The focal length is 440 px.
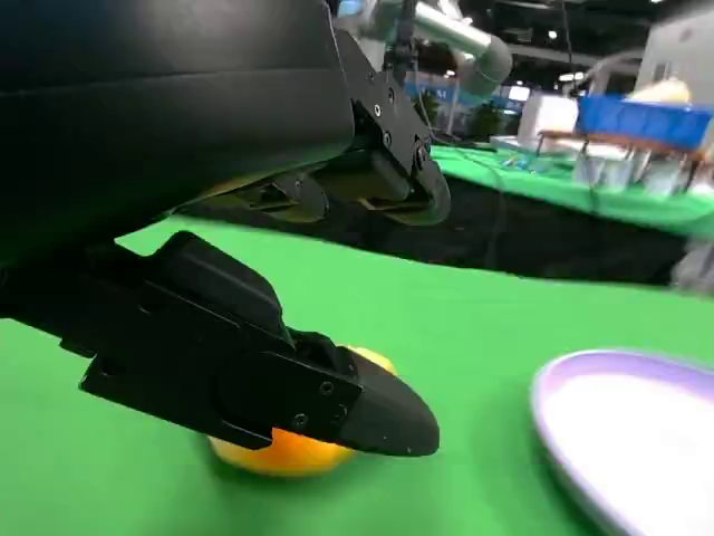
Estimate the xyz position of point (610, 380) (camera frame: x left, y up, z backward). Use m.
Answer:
(-0.163, -0.073, -0.287)

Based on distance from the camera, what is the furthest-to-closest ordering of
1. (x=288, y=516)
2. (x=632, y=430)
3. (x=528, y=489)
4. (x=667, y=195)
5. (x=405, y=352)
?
(x=667, y=195)
(x=405, y=352)
(x=632, y=430)
(x=528, y=489)
(x=288, y=516)

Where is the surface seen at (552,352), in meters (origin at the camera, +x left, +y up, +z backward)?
(-0.157, -0.069, -0.362)

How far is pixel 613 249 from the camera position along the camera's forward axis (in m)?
0.860

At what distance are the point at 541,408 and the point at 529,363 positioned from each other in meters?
0.113

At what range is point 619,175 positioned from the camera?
2.823ft

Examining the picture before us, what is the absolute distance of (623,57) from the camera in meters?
4.648

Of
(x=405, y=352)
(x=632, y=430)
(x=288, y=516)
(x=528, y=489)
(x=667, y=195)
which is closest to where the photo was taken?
(x=288, y=516)

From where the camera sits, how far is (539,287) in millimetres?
511

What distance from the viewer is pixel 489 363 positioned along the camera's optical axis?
0.331 m

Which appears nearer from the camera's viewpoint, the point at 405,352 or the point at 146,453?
the point at 146,453

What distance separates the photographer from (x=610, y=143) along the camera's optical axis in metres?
0.880

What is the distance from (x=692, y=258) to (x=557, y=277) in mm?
257

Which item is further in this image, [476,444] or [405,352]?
[405,352]

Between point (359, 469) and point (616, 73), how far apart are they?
5.728 metres

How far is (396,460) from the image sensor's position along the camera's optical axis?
22.1 cm

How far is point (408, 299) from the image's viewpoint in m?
0.427

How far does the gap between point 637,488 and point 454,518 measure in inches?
4.02

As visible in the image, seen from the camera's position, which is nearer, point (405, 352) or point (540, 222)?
point (405, 352)

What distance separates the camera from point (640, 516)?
0.202m

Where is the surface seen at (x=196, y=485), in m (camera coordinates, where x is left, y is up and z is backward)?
(0.072, -0.094, -0.189)

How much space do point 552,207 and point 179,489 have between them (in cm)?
81.5

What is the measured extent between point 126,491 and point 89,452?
0.105 ft
